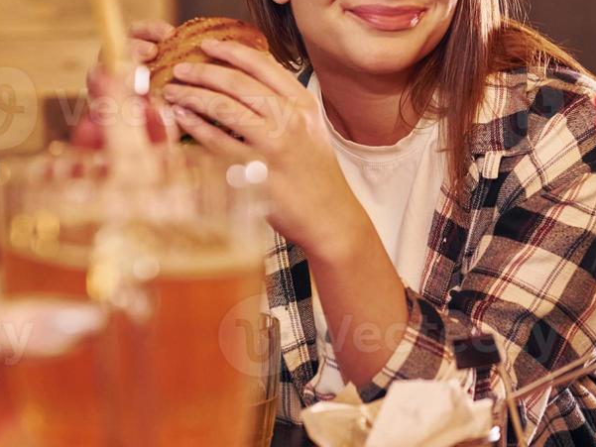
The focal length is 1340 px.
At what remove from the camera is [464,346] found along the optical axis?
132 centimetres

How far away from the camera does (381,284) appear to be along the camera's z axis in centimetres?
139

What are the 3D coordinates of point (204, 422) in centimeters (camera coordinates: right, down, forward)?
(-4, 8, 58)

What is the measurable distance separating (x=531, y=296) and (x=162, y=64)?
48 cm

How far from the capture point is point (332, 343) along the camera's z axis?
1.46 meters

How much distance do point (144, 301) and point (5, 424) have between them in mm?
133

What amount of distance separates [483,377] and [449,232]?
0.43m

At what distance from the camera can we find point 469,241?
5.64ft

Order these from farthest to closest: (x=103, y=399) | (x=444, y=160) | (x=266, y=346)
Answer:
(x=444, y=160), (x=266, y=346), (x=103, y=399)

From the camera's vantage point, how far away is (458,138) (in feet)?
5.80

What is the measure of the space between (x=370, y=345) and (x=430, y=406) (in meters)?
0.38

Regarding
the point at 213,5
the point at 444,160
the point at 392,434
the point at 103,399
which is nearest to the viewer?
the point at 103,399

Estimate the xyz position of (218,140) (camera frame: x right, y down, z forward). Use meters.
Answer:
(-0.08, -0.08, 1.35)

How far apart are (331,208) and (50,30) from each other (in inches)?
121

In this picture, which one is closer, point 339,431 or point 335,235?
point 339,431

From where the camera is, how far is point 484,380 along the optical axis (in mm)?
1333

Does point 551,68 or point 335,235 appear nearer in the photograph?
point 335,235

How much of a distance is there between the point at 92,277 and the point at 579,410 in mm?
1094

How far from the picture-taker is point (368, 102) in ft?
6.37

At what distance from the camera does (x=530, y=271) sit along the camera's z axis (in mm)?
1524

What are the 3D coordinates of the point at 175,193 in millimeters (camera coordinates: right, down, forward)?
(-50, -12, 550)

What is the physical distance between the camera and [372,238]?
1401mm
